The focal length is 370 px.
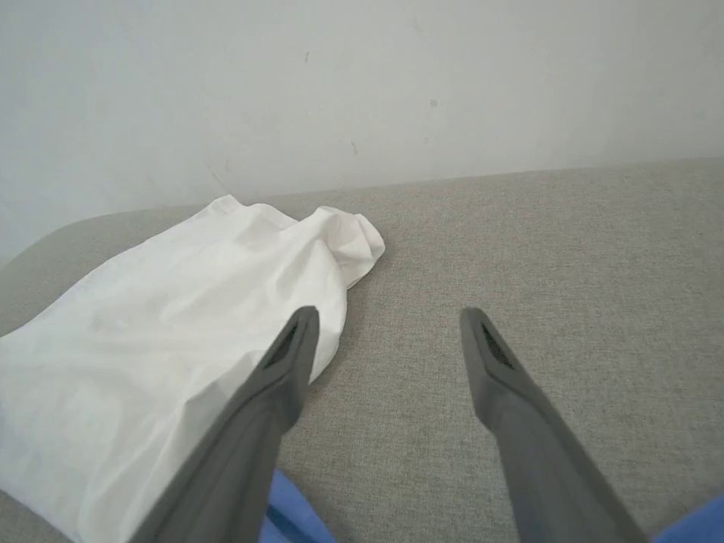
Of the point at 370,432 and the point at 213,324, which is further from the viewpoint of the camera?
the point at 213,324

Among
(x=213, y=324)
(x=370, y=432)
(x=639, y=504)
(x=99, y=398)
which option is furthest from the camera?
(x=213, y=324)

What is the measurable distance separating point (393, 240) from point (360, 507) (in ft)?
0.681

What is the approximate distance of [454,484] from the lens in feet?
0.577

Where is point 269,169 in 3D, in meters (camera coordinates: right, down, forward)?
(-0.151, -0.168, 0.624)

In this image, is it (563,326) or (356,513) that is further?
(563,326)

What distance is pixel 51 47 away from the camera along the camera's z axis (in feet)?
1.848

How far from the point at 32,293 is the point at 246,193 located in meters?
0.332

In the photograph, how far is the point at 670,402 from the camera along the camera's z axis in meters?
0.172

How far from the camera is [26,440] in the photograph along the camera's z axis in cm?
22.8

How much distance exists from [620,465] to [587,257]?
14.7 cm

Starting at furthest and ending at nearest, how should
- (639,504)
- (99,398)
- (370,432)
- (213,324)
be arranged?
(213,324), (99,398), (370,432), (639,504)

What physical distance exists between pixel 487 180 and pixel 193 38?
0.430m

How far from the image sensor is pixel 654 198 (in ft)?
0.978

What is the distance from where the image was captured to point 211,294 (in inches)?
10.96

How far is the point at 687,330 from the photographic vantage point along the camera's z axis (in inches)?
7.78

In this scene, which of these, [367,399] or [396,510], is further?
[367,399]

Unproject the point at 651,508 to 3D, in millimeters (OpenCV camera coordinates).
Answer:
(125, 103, 147)

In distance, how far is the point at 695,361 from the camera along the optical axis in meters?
0.184

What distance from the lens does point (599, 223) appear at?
0.285 meters

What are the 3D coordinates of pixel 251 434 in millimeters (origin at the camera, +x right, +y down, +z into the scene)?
(-21, 31, 71)

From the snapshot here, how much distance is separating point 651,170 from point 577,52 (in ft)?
0.543

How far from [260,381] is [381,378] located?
154mm
